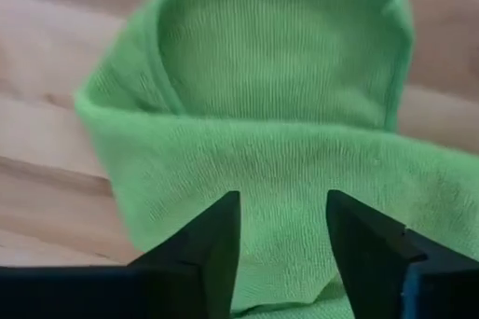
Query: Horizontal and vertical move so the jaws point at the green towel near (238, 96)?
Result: You point straight at the green towel after moving 2.0 cm to the left and 3.1 cm up.
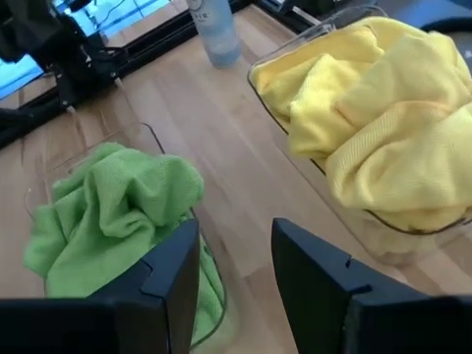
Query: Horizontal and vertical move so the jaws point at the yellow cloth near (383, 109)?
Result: You point straight at the yellow cloth after moving 13.0 cm to the right and 1.7 cm up.
